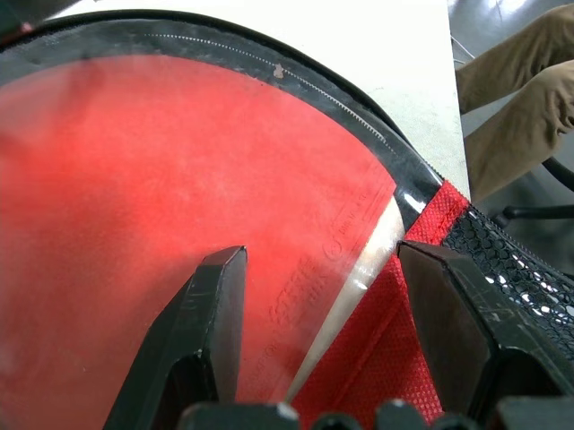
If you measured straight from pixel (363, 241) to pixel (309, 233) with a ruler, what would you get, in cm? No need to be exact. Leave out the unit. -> 2
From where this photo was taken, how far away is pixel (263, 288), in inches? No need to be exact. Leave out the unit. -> 4
